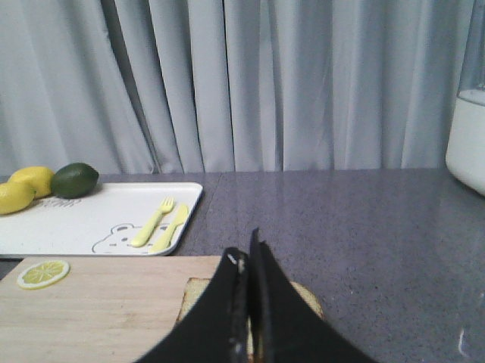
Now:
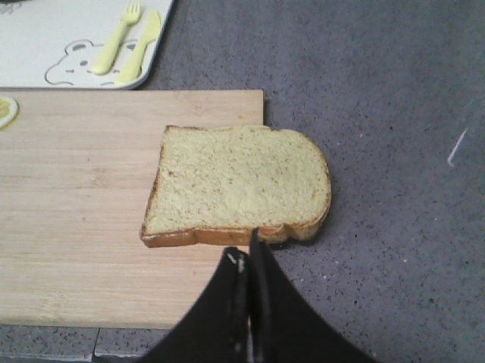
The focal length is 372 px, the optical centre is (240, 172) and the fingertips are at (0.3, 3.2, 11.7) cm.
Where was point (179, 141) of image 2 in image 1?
[199, 288]
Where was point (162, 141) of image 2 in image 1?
[185, 288]
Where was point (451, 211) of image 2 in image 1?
[435, 353]
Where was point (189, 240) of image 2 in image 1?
out of view
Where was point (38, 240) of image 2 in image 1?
out of view
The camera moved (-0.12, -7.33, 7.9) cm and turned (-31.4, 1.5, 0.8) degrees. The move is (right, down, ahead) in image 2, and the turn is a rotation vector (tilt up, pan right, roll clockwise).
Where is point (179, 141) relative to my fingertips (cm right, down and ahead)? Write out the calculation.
Match in image 1: (199, 288)
Lens distortion: small
Without the rotation = (199, 288) rotated by (31.4, -1.5, -0.8) degrees = (190, 79)
Disparity in y = 79 - 141 = -62 px
Pixels from centre = 79 - 172 = -93 px
Depth = (focal length * move down - pixels from centre * move ahead) / disparity = (372 * (-7.33) - (-93) * 7.9) / (-62) = (-2726.76 - (-734.7)) / (-62) = -1992.06 / (-62) = 32.1 cm
Right of the camera = (x - centre x) * depth / focal length = (179 - 240) * 32.1 / 372 = -5.3 cm
Down from the camera = (y - centre y) * depth / focal length = (141 - 172) * 32.1 / 372 = -2.7 cm
From the fingertips = (right, down, depth) - fingertips = (-5.3, -2.7, 32.1) - (0.3, 3.2, 11.7) = (-5.6, -5.9, 20.4) cm
If I closed now, would that point be between the fingertips? no
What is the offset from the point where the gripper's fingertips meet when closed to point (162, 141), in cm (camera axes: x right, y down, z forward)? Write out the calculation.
Match in image 1: (185, 288)
Lens distortion: small
Without the rotation = (185, 288) rotated by (31.4, -1.5, -0.8) degrees = (176, 80)
Disparity in y = 80 - 141 = -61 px
Pixels from centre = 80 - 172 = -92 px
Depth = (focal length * move down - pixels from centre * move ahead) / disparity = (372 * (-7.33) - (-92) * 7.9) / (-61) = (-2726.76 - (-726.8)) / (-61) = -1999.96 / (-61) = 32.8 cm
Right of the camera = (x - centre x) * depth / focal length = (162 - 240) * 32.8 / 372 = -6.9 cm
Down from the camera = (y - centre y) * depth / focal length = (141 - 172) * 32.8 / 372 = -2.7 cm
From the fingertips = (right, down, depth) - fingertips = (-6.9, -2.7, 32.8) - (0.3, 3.2, 11.7) = (-7.2, -5.9, 21.1) cm
If I closed now, would that point be between the fingertips? no
